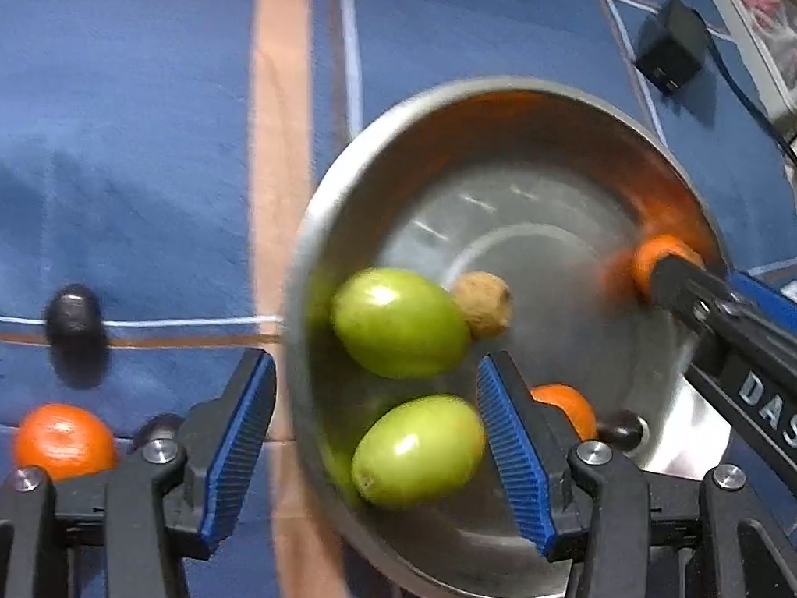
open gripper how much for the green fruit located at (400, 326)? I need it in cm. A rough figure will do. roughly 5cm
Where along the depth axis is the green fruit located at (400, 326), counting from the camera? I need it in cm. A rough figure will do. roughly 16cm
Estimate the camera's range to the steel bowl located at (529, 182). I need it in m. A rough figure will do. roughly 0.23m
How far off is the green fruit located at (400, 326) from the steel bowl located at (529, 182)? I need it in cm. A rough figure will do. roughly 11cm
